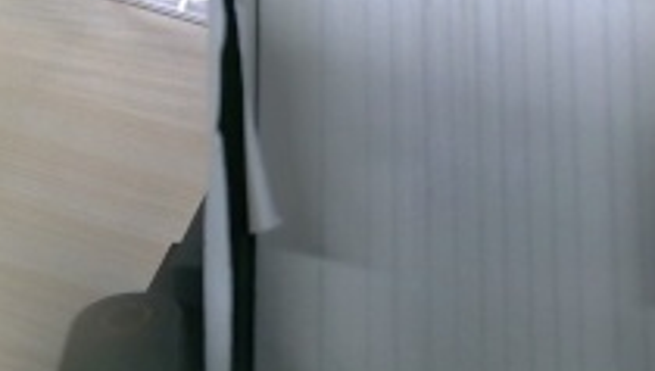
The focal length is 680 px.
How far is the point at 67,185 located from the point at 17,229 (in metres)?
0.031

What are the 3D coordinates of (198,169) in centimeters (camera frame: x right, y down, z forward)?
(-5.7, -0.7, 30.2)

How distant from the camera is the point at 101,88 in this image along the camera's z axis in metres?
0.305

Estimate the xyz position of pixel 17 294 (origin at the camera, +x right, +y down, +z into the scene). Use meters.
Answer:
(-0.140, 0.049, 0.311)

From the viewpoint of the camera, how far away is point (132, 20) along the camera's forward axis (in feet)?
0.993

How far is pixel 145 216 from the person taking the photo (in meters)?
0.305

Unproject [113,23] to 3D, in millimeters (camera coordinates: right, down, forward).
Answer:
(-95, -73, 303)

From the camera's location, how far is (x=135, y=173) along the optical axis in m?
0.305

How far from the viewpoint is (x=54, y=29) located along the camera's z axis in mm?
306

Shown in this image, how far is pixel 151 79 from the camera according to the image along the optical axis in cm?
30.3

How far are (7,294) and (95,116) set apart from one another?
90 mm

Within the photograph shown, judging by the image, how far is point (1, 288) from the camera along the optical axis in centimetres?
31.2

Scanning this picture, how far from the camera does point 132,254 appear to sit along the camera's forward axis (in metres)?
0.306

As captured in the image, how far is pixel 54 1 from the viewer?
0.306m
